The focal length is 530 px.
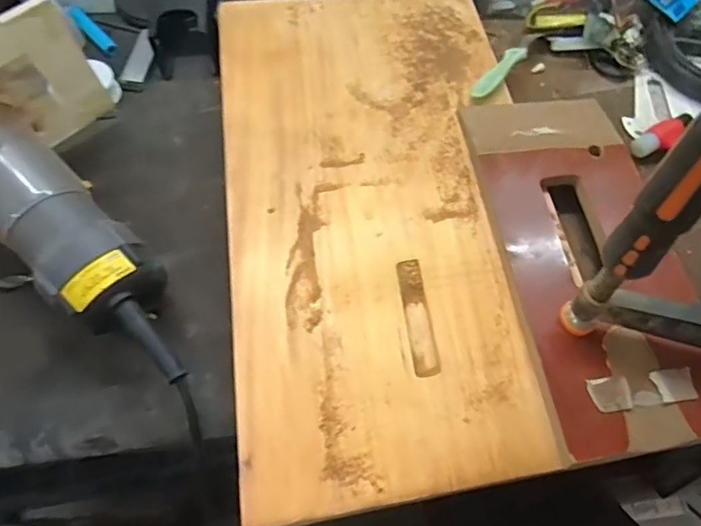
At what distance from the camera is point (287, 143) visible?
1.646ft

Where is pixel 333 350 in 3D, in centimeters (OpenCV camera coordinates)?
(-1.1, 6.6, 40.6)

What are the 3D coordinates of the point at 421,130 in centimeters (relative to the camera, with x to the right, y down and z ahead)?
(7.0, -12.9, 50.9)

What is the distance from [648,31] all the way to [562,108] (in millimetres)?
185

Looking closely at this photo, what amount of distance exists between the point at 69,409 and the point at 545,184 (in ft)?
1.413

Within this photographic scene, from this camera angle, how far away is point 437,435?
374mm

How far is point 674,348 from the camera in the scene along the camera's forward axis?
38.0 centimetres

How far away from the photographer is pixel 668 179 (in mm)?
258

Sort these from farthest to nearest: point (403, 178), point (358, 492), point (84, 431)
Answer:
point (403, 178) → point (84, 431) → point (358, 492)

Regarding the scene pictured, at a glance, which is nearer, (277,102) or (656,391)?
(656,391)

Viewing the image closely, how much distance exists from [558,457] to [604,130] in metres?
0.315

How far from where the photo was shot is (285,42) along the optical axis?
56.5 centimetres

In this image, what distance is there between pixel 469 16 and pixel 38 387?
1.816 feet

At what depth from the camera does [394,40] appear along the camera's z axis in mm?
570

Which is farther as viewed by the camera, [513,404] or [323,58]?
[323,58]

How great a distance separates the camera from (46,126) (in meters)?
0.531

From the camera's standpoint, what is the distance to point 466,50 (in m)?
0.567

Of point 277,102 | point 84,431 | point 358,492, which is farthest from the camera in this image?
point 277,102

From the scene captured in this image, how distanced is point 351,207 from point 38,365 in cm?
27.5

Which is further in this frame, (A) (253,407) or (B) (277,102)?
(B) (277,102)

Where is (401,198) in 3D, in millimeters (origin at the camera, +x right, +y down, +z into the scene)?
(47, -58, 471)

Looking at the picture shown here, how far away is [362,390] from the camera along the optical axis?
15.39 inches

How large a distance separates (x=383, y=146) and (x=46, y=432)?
0.352 m
